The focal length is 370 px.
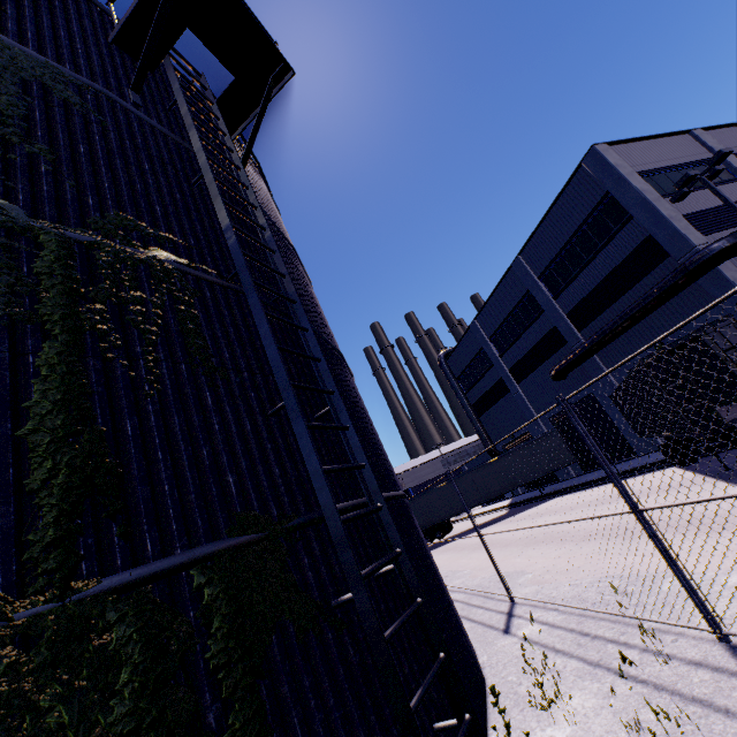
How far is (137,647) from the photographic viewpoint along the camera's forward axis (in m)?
2.12

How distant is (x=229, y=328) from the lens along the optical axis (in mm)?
4387

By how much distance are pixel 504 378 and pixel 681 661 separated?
2900cm

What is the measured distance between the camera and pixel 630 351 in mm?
21094

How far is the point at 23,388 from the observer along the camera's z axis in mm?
2564

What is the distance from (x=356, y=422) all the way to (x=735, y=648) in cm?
512

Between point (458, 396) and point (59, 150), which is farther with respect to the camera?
point (458, 396)

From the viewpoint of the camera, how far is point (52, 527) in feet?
7.32

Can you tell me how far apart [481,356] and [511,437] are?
7.80 metres

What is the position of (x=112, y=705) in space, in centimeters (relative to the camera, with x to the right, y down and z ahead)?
(-138, 181, 198)

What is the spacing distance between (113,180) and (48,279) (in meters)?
1.95

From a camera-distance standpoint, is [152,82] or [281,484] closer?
[281,484]

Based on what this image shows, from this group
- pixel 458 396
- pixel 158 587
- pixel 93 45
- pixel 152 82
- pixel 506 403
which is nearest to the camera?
pixel 158 587

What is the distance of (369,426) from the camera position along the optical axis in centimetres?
690

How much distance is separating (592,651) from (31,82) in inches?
397

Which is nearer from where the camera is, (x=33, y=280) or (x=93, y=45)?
(x=33, y=280)

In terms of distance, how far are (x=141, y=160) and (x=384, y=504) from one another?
17.8 ft

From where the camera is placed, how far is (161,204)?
4703 millimetres

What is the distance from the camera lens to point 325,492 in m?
3.52

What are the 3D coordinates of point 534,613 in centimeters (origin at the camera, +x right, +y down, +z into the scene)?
(325, 479, 721)

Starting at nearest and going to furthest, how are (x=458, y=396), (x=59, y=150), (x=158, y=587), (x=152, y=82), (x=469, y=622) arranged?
(x=158, y=587) → (x=59, y=150) → (x=152, y=82) → (x=469, y=622) → (x=458, y=396)

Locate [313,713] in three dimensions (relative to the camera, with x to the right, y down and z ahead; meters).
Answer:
(-0.40, 2.54, 2.71)

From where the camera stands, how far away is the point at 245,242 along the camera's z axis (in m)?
5.99
